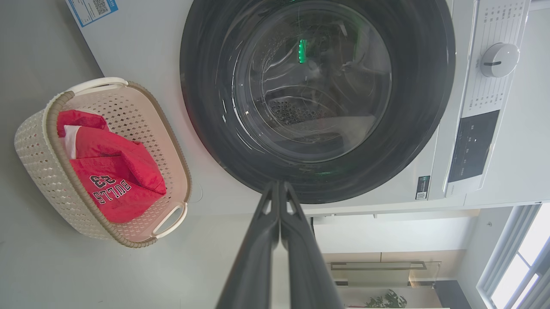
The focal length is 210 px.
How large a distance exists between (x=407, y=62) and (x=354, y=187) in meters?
0.210

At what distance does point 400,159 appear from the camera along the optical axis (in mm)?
329

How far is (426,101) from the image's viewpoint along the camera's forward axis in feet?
0.910

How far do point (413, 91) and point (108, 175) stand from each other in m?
0.432

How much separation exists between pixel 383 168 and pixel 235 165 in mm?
267

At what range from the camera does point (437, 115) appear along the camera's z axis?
10.99 inches

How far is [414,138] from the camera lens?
0.307 meters

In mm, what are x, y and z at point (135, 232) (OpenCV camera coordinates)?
(-224, 109, 329)

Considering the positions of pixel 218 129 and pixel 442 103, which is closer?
pixel 442 103

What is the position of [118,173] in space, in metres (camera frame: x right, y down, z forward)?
(-0.219, 0.013, 0.287)

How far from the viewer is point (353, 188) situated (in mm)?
380

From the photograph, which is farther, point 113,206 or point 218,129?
point 218,129

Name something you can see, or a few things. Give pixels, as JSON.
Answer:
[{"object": "door", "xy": [206, 107]}]

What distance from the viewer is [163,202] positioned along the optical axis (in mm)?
383

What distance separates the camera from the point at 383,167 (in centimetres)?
34.8

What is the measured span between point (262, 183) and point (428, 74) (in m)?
0.312

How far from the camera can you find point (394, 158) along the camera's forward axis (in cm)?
33.5
